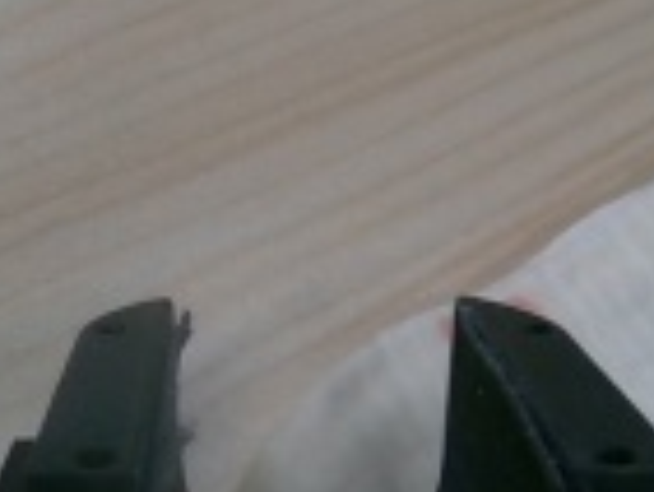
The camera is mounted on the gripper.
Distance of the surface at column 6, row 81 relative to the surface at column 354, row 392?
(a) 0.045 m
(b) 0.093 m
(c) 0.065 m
c
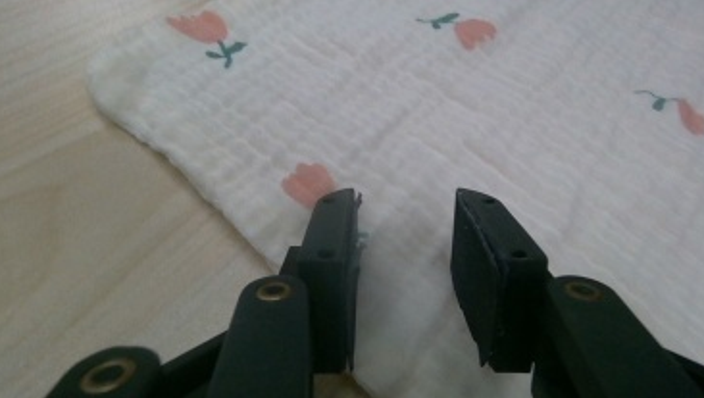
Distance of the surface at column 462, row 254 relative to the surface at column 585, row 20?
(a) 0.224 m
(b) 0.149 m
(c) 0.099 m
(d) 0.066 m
b
